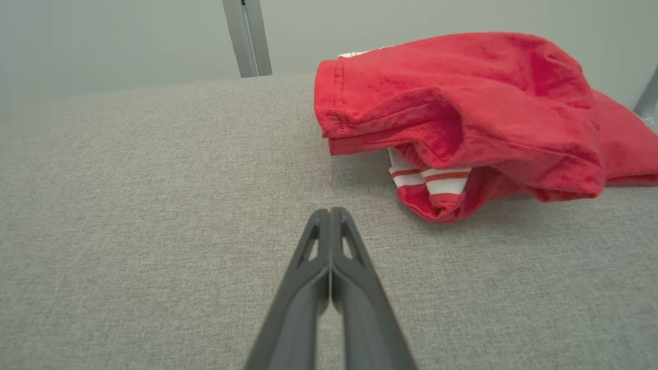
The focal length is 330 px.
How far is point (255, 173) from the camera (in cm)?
24.6
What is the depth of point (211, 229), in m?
0.208
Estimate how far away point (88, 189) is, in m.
0.249
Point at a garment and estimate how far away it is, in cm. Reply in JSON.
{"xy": [489, 115], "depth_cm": 15.8}
